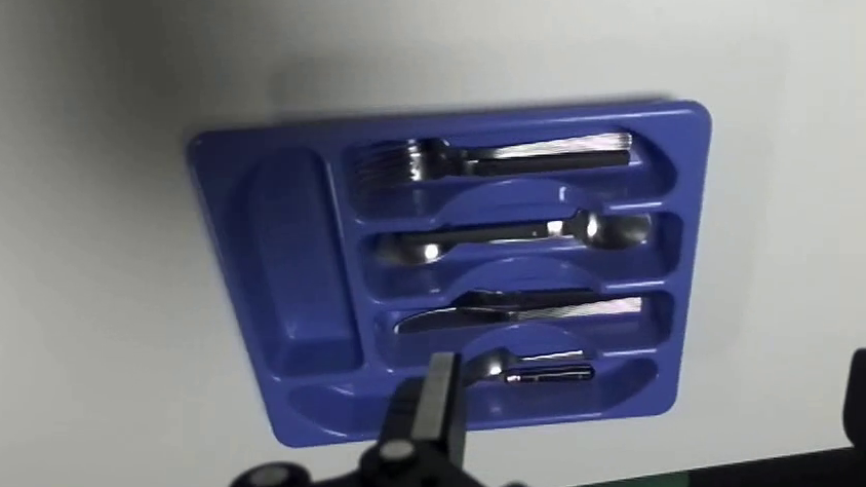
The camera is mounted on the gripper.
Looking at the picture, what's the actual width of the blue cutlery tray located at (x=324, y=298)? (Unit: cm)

Approximately 34.4 cm.

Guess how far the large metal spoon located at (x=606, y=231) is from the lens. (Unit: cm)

Depth: 54.4 cm.

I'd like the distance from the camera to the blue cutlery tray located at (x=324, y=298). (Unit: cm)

Somewhere near 55.5 cm.

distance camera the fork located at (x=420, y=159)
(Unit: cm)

49.9 cm.

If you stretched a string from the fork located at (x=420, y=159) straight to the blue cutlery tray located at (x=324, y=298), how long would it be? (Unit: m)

Somewhere around 0.141 m.

